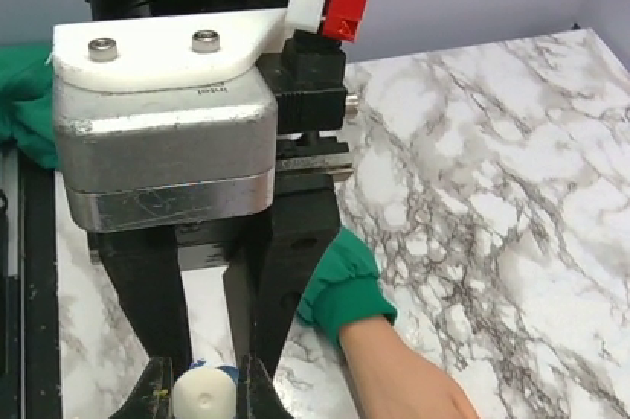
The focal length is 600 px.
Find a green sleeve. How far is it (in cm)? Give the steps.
Pixel: (342, 296)
Edges: (325, 332), (375, 263)
Apparent size = sqrt((375 - 325)^2 + (332 - 263)^2) = 85 px
True size: about 7.4 cm
Distance = focal length * true size / apparent size = 600 * 7.4 / 85 = 52.2 cm
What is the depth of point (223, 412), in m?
0.128
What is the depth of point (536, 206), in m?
0.621
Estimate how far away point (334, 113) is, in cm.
12.1
